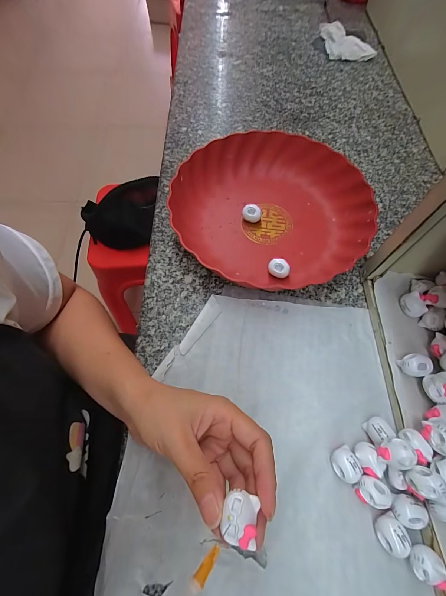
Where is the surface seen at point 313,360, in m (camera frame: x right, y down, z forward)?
(0.096, 0.066, 0.281)

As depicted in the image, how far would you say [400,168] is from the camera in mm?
415

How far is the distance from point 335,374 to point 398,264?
0.429 feet

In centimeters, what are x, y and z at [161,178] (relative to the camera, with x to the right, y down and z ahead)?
(-9.2, -18.0, 40.0)

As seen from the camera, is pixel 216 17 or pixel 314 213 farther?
pixel 216 17

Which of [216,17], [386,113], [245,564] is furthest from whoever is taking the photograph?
[216,17]

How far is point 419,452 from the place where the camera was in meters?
0.22

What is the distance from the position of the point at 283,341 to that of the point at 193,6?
90.7cm

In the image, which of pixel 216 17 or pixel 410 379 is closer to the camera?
pixel 410 379

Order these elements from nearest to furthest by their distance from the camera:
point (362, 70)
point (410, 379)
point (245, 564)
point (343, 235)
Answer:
point (245, 564)
point (410, 379)
point (343, 235)
point (362, 70)

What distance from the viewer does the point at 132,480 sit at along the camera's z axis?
0.23 metres

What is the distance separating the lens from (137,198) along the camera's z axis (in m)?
0.61

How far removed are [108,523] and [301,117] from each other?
2.019 feet

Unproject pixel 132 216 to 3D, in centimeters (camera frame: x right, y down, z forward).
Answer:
(-21.8, -19.5, 64.0)

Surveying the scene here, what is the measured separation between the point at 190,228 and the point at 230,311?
0.415 ft

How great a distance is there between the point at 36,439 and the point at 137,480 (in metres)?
0.09

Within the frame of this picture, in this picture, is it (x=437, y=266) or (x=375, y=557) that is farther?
(x=437, y=266)

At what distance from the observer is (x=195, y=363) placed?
27.8 centimetres

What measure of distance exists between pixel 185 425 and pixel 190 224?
0.816 feet

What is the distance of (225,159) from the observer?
38.3 centimetres

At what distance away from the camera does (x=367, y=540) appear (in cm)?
21.6

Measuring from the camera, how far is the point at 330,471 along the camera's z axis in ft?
0.77

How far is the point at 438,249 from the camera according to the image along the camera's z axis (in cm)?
24.9
